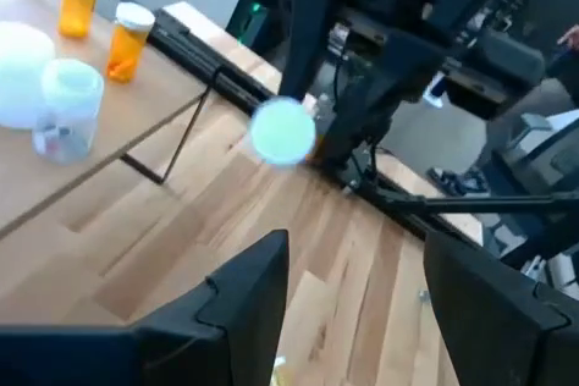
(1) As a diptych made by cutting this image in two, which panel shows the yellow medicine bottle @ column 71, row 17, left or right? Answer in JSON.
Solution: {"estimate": "left"}
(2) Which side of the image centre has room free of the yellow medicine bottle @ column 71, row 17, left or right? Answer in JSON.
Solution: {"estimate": "right"}
